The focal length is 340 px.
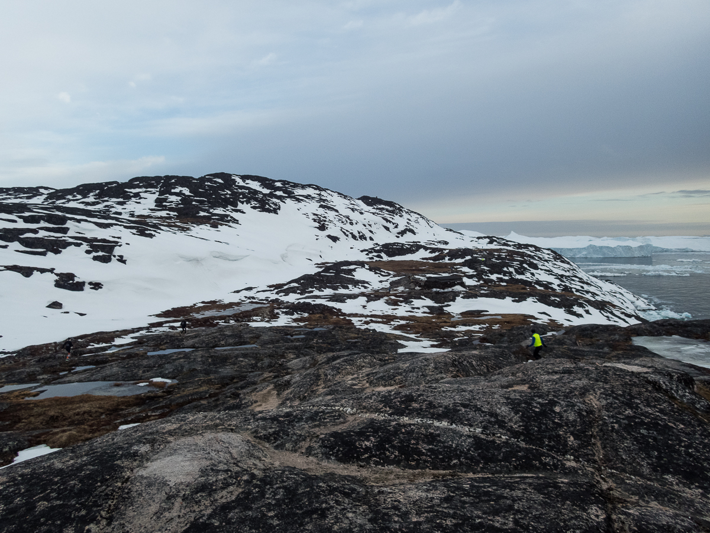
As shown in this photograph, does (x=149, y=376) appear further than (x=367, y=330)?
No

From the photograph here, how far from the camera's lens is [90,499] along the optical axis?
23.5 ft

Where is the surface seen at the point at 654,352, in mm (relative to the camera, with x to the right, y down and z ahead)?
(25293, 7230, 29156)

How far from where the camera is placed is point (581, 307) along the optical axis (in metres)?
77.5

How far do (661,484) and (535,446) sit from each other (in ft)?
8.28

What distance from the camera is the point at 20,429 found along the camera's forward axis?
21.6 metres

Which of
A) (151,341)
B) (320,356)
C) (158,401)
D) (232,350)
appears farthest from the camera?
(151,341)

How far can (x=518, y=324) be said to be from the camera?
5950 centimetres

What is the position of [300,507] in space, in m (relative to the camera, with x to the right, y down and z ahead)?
(-1.11, 4.88, 6.99)

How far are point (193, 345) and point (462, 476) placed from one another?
133 feet

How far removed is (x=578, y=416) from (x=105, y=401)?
30.2m

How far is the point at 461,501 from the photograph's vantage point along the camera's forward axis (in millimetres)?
7035

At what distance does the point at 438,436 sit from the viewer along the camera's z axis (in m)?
9.71

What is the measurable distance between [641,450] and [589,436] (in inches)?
42.3

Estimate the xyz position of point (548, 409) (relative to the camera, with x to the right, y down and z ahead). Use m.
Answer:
(5.83, 4.31, 10.41)

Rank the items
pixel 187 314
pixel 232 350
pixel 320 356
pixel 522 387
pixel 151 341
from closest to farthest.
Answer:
1. pixel 522 387
2. pixel 320 356
3. pixel 232 350
4. pixel 151 341
5. pixel 187 314

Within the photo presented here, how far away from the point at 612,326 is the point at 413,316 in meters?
34.0

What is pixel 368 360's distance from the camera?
75.5ft

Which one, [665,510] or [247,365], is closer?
[665,510]

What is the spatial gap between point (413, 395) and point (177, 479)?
295 inches

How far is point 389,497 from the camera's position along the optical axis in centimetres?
736

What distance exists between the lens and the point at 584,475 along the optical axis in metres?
8.16

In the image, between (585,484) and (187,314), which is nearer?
(585,484)
